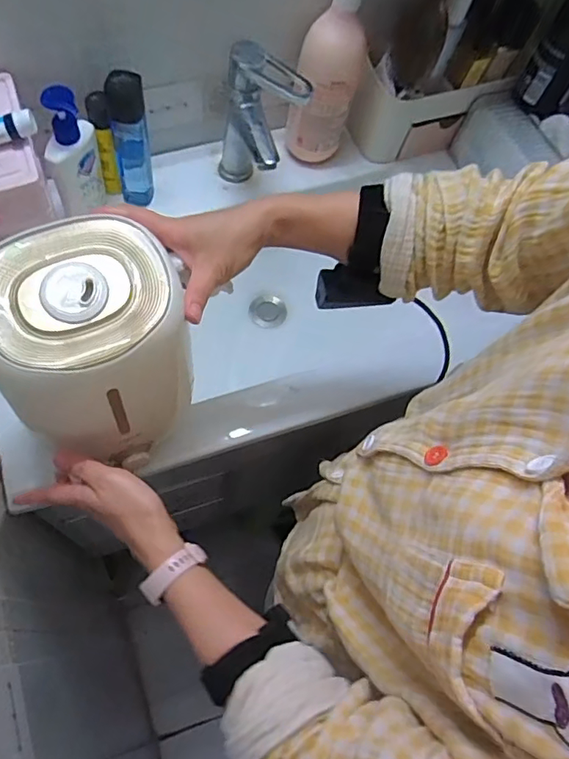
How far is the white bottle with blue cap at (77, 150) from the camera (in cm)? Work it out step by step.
Opposite edges: (59, 84), (80, 216)
Real size ≈ 16.4 cm
Size in pixels = √((80 − 59)² + (216 − 84)²) = 134 px
Focal length ≈ 520 px
Depth = focal length × real size ÷ size in pixels = 520 × 16.4 ÷ 134 = 63.6 cm
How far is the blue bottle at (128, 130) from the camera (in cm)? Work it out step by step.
Opposite edges: (120, 69), (140, 206)
Real size ≈ 17.5 cm
Size in pixels = √((140 − 120)² + (206 − 69)²) = 138 px
Depth = focal length × real size ÷ size in pixels = 520 × 17.5 ÷ 138 = 65.9 cm
